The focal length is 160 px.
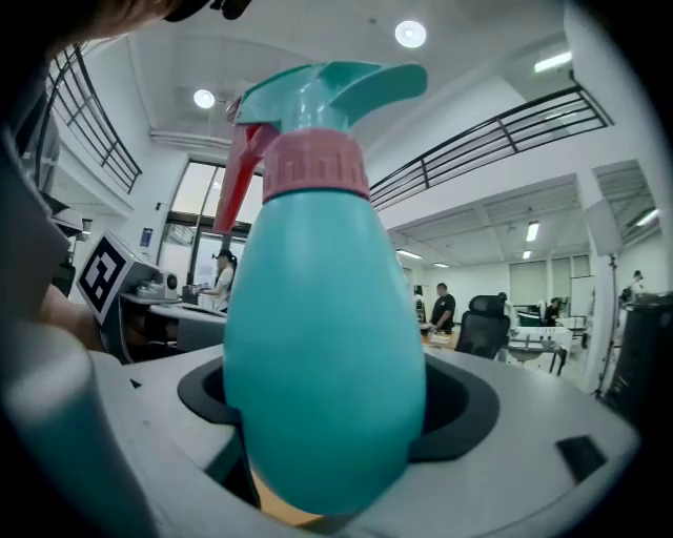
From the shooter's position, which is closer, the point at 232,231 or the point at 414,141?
the point at 414,141

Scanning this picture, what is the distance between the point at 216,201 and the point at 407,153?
15.219ft

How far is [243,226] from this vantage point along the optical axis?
372.7cm

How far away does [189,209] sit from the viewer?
9.945 ft

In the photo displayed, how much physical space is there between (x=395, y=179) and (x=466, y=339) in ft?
9.98

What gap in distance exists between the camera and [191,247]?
121.13 inches

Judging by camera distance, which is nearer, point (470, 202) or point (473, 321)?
point (473, 321)

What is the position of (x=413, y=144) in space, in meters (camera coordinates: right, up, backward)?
(1.652, 2.461, -2.518)

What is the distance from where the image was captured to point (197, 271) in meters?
3.12

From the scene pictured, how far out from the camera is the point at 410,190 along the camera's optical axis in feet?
8.48

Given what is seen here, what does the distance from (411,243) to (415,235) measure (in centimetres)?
39.8

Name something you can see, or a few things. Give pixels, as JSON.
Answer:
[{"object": "bottle", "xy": [321, 348]}]

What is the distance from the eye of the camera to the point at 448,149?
189.9 centimetres

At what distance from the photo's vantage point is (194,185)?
10.107 ft

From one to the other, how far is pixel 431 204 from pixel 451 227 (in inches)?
46.39

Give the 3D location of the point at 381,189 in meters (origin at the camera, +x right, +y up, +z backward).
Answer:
(1.089, 1.696, -3.219)

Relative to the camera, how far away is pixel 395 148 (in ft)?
9.65

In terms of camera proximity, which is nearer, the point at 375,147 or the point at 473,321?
the point at 473,321
